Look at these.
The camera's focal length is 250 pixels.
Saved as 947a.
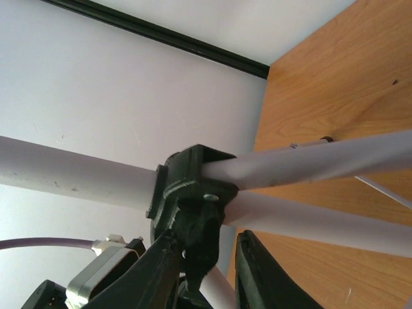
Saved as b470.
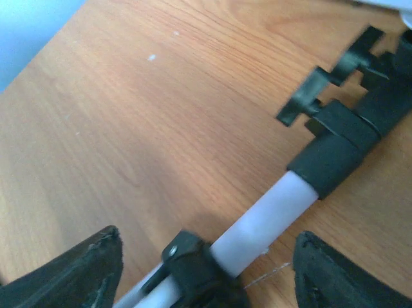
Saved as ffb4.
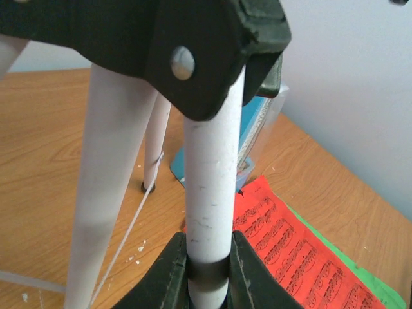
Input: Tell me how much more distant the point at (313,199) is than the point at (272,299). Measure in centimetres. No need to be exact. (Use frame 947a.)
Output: 34 centimeters
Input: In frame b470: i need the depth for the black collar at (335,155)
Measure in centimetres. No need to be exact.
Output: 12 centimeters
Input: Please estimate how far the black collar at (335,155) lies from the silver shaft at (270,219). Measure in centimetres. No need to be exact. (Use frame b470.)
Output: 4 centimeters
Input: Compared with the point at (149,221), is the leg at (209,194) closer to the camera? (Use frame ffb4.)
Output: Yes
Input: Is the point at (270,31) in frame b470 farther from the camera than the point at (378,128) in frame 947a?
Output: No
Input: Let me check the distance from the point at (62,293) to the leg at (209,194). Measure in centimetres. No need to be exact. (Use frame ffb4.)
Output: 26 centimeters
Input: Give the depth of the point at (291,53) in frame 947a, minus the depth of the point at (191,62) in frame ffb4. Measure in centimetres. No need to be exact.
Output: 52 centimeters
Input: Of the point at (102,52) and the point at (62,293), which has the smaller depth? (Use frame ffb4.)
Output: The point at (102,52)
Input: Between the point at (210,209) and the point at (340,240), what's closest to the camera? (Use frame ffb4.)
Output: The point at (210,209)
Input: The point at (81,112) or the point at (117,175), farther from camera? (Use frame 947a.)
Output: The point at (81,112)
